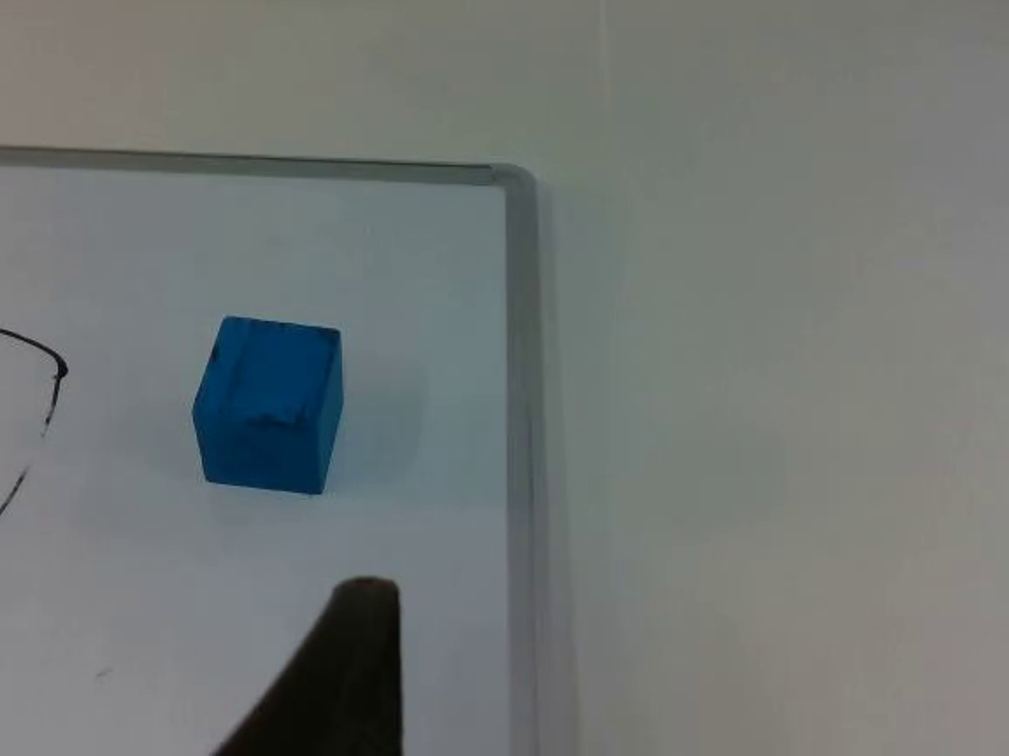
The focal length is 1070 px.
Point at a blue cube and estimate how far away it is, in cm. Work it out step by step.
Position in the image: (269, 407)
Edge pixels: (257, 488), (278, 321)
Apparent size = √((278 - 257)² + (488 - 321)²) = 168 px
Physical size ≈ 7.0 cm
Depth = focal length · physical size / apparent size = 1070 · 7.0 / 168 = 44.6 cm
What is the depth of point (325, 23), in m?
0.69
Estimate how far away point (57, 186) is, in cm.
57.1
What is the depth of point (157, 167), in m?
0.58
